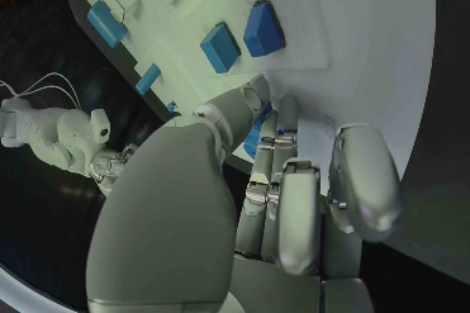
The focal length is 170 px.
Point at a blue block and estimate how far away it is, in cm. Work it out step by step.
Position in the image: (219, 46)
Opposite edges: (210, 30), (231, 66)
Apparent size = sqrt((231 - 210)**2 + (66 - 30)**2) = 42 px
True size ~ 2.4 cm
Depth = focal length * true size / apparent size = 170 * 2.4 / 42 = 9.7 cm
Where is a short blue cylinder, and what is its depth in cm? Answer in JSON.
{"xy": [143, 84], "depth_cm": 21.2}
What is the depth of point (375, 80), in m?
0.07
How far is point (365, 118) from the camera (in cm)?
9.1
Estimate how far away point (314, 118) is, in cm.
12.5
